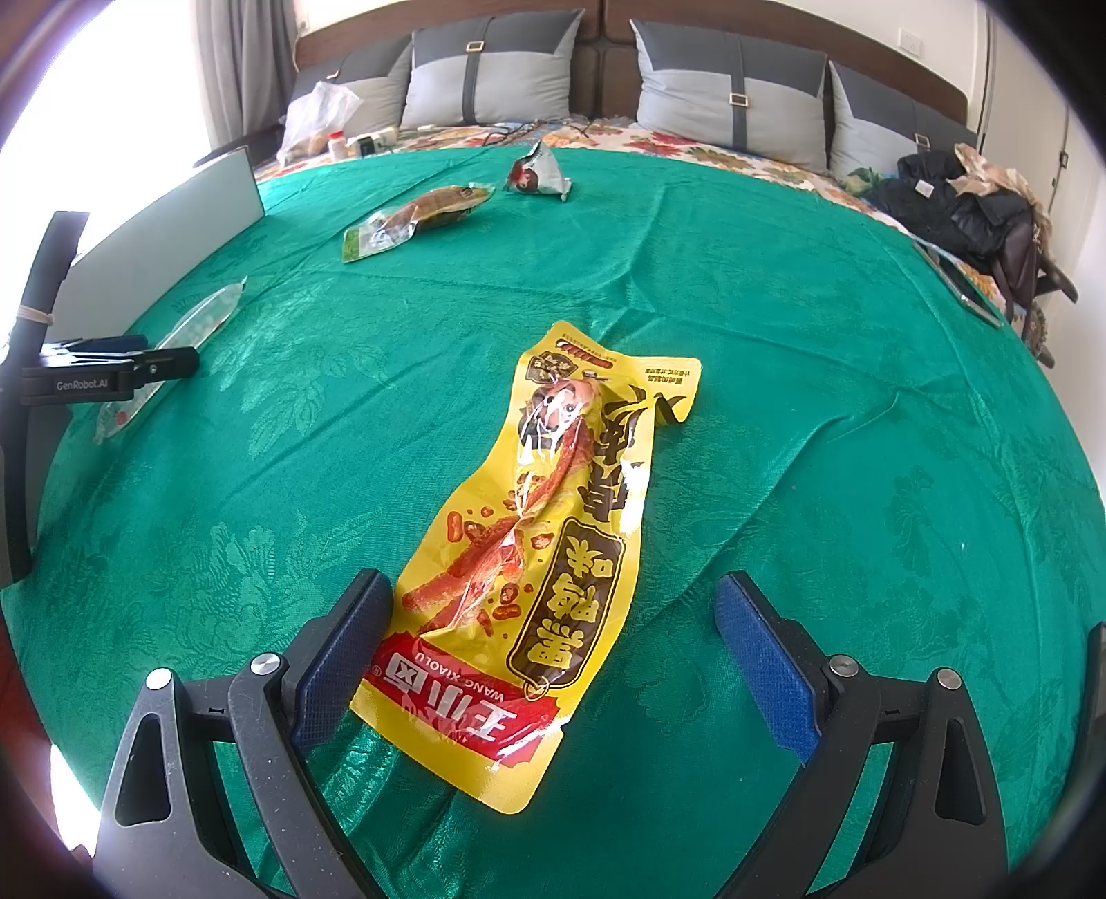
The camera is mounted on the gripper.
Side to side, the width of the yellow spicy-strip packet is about 5.8 cm.
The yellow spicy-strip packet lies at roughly 10.7 cm from the camera.
